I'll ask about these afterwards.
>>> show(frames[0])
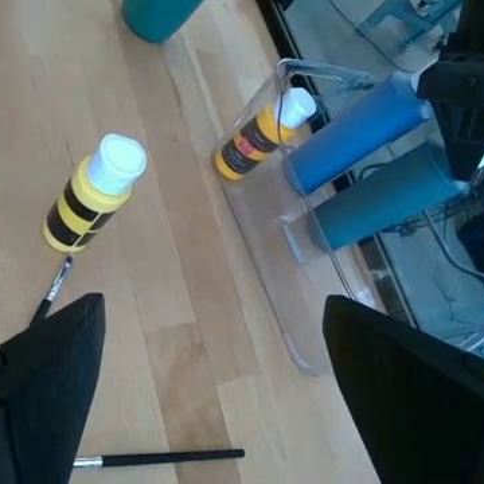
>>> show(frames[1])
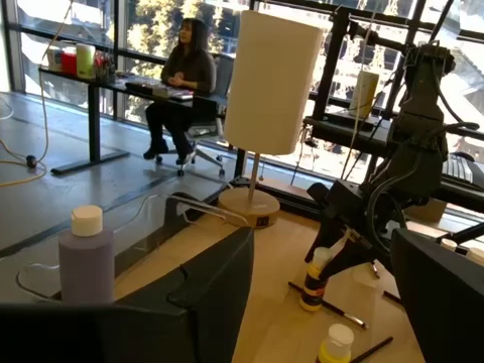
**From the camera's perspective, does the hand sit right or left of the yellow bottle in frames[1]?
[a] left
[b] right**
[a] left

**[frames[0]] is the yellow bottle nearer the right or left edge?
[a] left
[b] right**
[a] left

